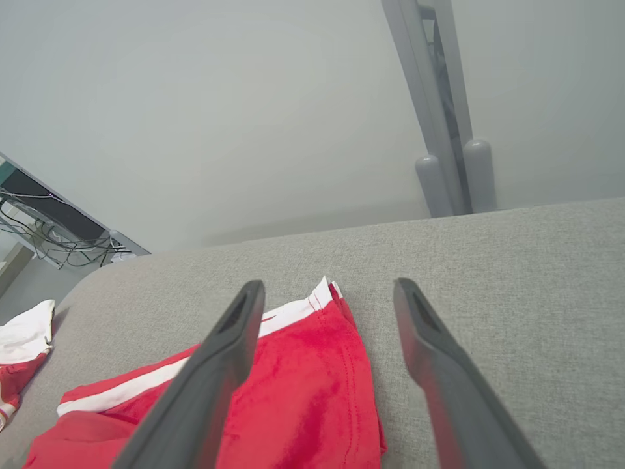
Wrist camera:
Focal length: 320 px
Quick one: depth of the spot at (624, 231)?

About 22.7 centimeters.

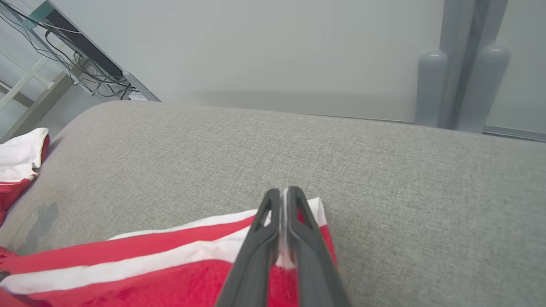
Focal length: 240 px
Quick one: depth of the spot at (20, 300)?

About 15.4 centimeters.

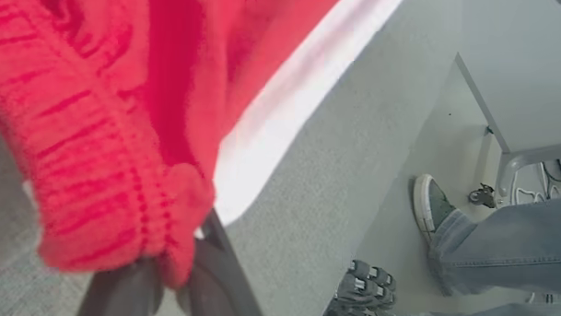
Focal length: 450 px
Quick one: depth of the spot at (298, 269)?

About 29.9 centimeters.

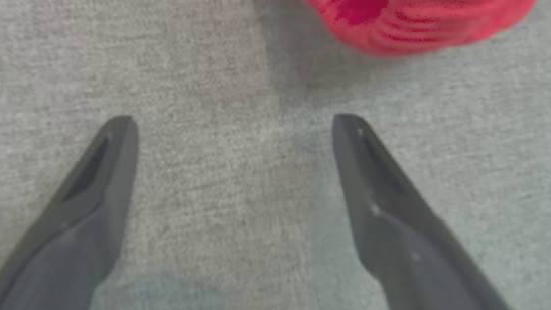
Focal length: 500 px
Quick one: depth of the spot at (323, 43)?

About 11.7 centimeters.

